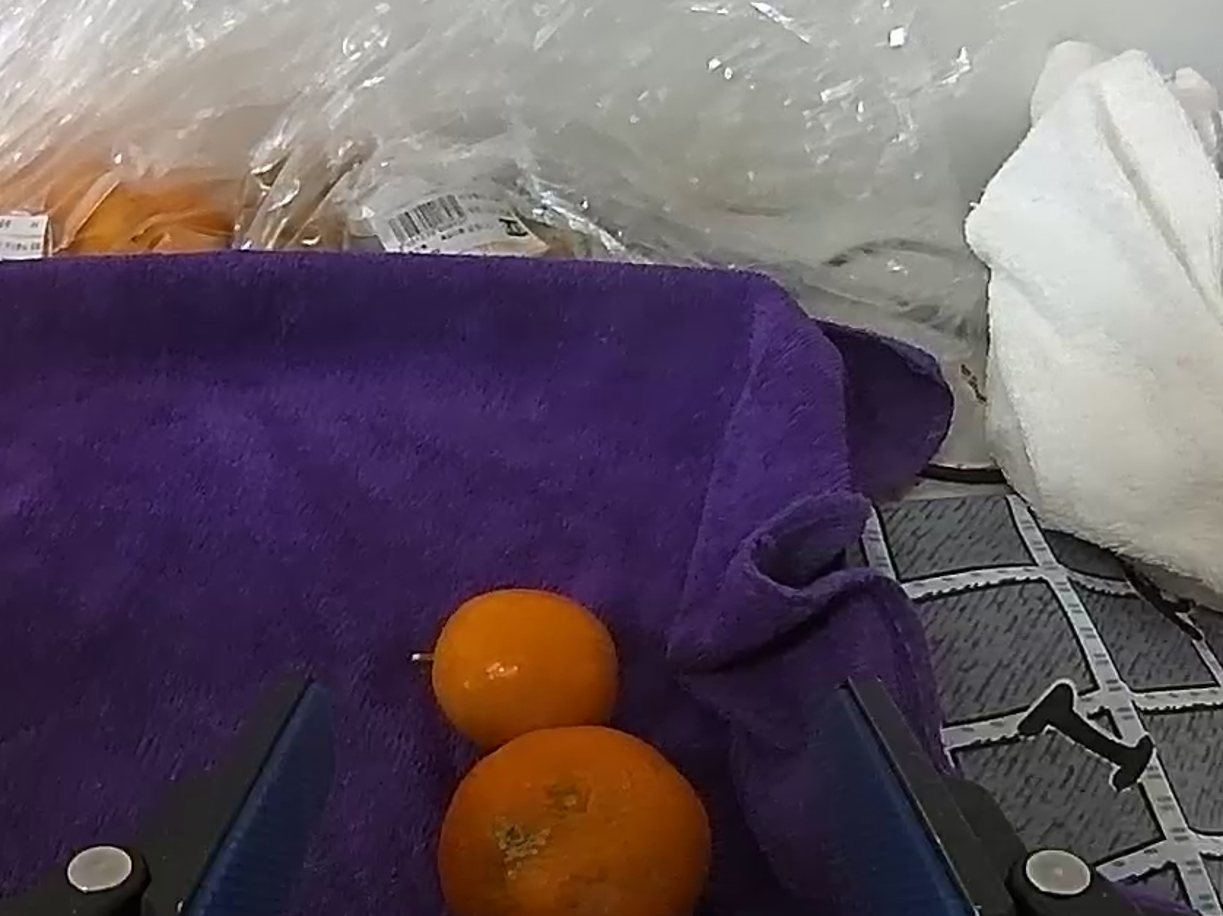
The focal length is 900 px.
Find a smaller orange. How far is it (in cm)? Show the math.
Location: (526, 665)
Edge pixels: (429, 684), (614, 643)
Apparent size = √((614 − 429)² + (684 − 643)²) = 189 px
True size ≈ 3.3 cm
Distance = focal length × true size / apparent size = 900 × 3.3 / 189 = 15.7 cm
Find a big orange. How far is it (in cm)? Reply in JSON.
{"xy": [572, 855], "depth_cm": 11.6}
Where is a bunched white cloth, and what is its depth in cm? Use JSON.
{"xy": [1175, 403], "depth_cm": 17.5}
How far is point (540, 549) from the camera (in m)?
0.203
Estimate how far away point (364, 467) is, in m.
0.224
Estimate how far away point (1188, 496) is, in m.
0.171
